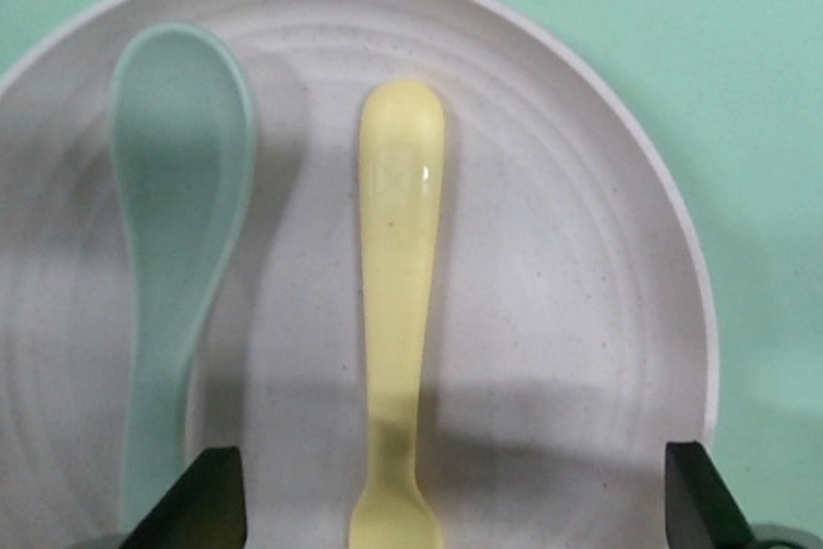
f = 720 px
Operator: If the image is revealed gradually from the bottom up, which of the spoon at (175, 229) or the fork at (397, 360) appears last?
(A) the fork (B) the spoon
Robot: (B)
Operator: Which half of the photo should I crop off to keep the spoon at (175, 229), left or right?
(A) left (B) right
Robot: (B)
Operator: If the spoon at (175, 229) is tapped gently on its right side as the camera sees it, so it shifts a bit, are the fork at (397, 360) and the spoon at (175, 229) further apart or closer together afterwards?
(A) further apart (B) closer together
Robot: (A)
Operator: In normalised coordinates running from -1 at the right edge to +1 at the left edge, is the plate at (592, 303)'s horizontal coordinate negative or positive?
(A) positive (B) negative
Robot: (B)
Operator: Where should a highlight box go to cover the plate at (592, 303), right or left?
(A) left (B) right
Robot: (B)
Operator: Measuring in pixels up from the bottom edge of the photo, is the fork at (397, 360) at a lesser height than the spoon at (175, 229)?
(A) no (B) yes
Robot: (B)
